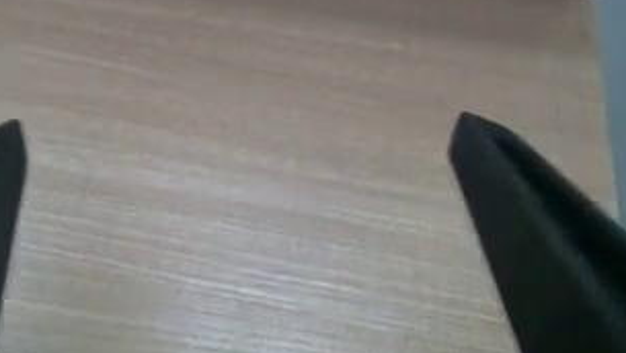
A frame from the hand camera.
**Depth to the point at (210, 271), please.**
381 mm or so.

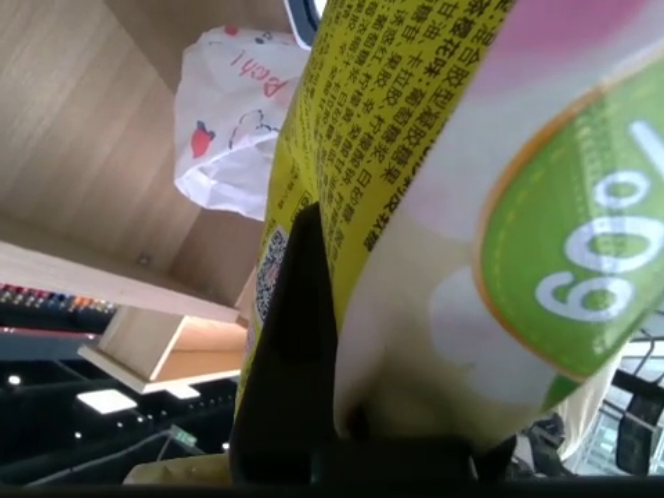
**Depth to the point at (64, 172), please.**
492 mm or so.

